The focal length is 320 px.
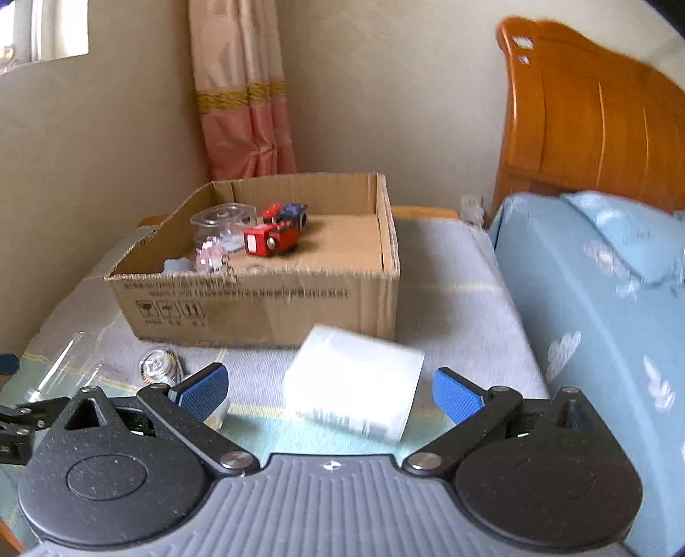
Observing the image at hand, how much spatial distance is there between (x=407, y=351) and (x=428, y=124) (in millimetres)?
1001

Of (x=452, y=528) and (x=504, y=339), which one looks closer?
(x=452, y=528)

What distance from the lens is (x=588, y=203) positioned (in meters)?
0.69

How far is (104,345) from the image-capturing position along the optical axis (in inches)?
10.82

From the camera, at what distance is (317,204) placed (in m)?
0.44

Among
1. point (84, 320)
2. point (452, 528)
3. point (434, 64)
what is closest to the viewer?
point (452, 528)

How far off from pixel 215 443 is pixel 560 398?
0.313 ft

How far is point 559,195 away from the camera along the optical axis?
818mm

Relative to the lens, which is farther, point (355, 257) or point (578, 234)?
point (578, 234)

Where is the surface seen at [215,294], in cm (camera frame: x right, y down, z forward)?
(-8.9, 0.0, 23.5)

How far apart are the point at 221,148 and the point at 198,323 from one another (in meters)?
0.69

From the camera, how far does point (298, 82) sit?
908mm

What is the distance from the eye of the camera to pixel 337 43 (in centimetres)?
81.1

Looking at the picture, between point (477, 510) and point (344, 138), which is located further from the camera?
point (344, 138)

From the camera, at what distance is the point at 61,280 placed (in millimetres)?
385

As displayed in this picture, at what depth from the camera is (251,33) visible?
1.797ft

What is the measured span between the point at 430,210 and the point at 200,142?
0.68 metres

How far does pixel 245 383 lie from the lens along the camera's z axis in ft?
0.81

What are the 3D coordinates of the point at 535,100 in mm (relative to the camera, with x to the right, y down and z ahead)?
(619, -585, 684)

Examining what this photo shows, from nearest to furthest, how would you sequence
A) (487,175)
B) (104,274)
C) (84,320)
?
(84,320) → (104,274) → (487,175)

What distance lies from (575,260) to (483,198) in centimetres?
58.8

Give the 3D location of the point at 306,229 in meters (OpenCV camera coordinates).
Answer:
(-0.032, -0.084, 0.415)

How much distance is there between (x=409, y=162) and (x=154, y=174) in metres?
0.83
